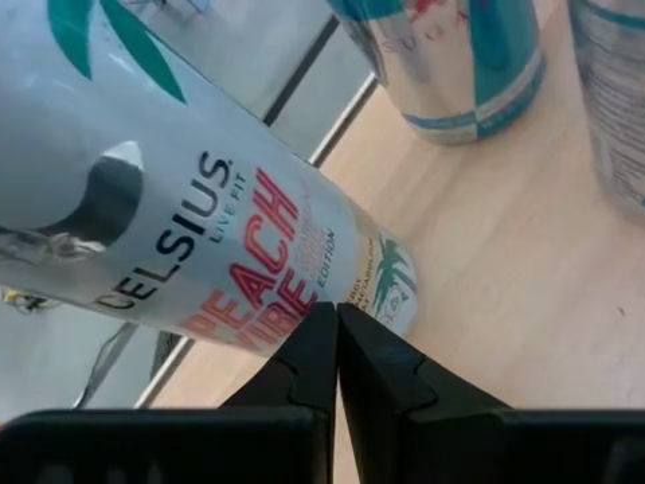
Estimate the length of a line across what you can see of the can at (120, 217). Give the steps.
True span ~ 5.2 cm
Edge pixels: (95, 309), (167, 49)
Span in pixels = sqrt((167 - 95)**2 + (309 - 49)**2) = 270 px
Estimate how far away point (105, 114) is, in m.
0.07
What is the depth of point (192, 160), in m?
0.08
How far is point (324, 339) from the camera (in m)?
0.08
